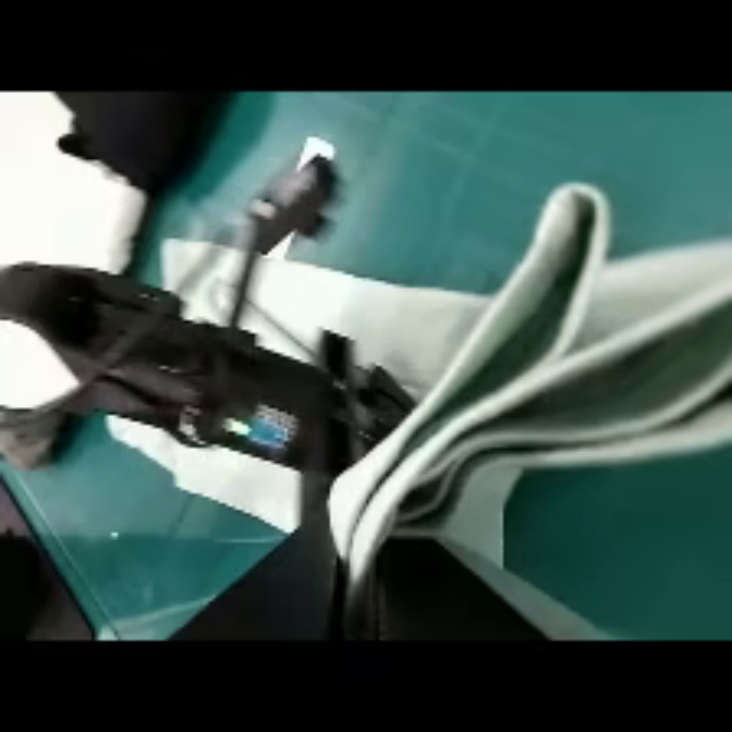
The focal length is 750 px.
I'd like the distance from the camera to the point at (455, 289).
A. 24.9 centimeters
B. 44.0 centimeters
B
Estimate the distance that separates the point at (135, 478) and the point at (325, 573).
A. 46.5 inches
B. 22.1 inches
B
